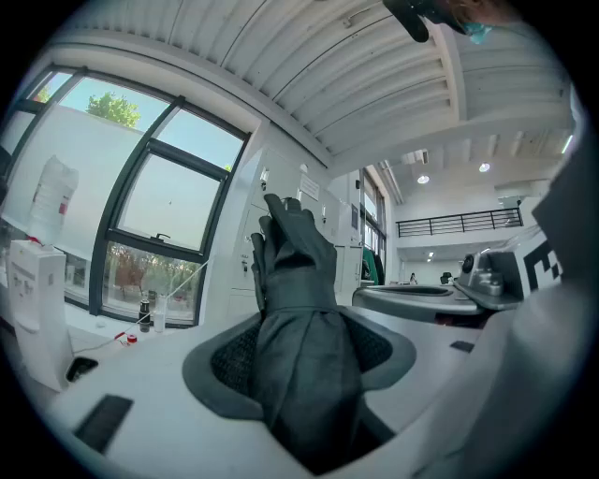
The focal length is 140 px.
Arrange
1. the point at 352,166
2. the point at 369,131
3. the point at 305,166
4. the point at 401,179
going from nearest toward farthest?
the point at 305,166 → the point at 369,131 → the point at 352,166 → the point at 401,179

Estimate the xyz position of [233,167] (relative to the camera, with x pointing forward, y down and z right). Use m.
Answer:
(1.277, -0.719, -0.671)

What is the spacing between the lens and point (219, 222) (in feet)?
3.77

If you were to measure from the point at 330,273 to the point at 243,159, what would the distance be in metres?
1.46

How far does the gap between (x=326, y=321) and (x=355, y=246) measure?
1182 millimetres

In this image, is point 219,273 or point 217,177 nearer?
point 219,273

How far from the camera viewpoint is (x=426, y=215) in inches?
186.98

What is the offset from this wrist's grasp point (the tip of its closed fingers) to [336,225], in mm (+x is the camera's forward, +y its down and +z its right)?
(1176, -168, 337)

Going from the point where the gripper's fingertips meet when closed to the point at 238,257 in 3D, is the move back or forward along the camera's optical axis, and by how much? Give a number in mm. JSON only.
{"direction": "forward", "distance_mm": 540}

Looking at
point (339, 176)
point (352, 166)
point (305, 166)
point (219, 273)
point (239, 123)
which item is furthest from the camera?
point (339, 176)

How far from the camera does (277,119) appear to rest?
1.32 m

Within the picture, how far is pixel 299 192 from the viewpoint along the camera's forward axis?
0.98 metres

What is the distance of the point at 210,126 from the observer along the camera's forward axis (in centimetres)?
110.5

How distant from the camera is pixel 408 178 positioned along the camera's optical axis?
4770 mm

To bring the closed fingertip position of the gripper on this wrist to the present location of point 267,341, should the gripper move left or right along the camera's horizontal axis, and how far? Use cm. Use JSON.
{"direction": "left", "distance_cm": 2.6}

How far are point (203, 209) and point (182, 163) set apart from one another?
1.548 feet

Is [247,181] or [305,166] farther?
[305,166]

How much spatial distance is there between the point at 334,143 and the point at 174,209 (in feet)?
6.84

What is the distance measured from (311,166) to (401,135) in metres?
1.21

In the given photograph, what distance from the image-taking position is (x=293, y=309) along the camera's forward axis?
0.08 m

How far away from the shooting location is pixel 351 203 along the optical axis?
100.52 inches

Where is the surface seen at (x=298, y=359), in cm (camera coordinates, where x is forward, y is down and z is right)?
(5.7, 6.0, -0.1)

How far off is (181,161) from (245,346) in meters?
1.54

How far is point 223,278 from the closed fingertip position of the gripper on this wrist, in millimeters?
716

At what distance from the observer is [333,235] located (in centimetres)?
124.1

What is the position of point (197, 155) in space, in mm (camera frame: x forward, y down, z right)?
(1046, -779, -963)
